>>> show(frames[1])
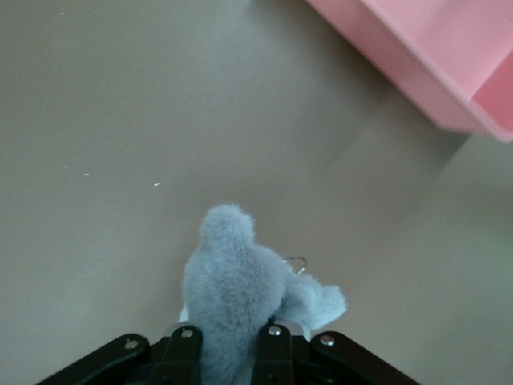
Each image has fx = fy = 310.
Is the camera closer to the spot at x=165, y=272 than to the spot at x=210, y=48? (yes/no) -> no
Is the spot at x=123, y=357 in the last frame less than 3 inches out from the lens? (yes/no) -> no
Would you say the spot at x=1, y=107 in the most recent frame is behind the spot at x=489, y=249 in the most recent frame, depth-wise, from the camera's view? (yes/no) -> no
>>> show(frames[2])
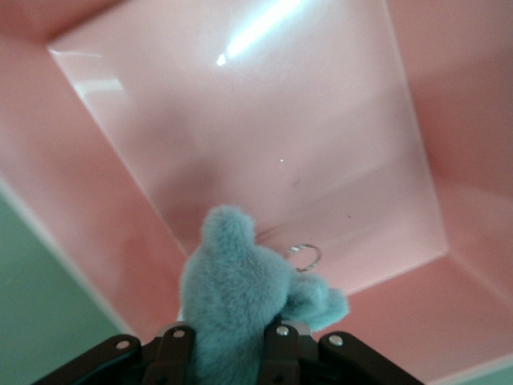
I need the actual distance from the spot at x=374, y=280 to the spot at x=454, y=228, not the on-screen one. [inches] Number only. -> 3.4
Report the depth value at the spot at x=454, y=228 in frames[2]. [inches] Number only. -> 10.2
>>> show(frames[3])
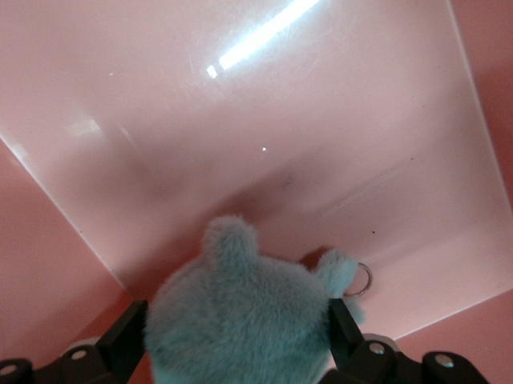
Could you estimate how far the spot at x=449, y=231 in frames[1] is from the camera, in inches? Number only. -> 17.6
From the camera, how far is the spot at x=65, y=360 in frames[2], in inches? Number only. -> 12.1
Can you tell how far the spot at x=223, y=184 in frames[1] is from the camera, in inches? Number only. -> 15.8
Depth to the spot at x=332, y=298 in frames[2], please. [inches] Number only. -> 6.2
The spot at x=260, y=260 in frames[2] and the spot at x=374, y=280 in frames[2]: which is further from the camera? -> spot at x=374, y=280 in frames[2]
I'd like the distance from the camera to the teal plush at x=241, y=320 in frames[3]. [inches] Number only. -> 5.0
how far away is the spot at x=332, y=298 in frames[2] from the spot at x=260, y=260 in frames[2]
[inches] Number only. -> 1.9
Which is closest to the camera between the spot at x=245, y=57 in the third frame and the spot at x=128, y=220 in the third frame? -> spot at x=245, y=57 in the third frame
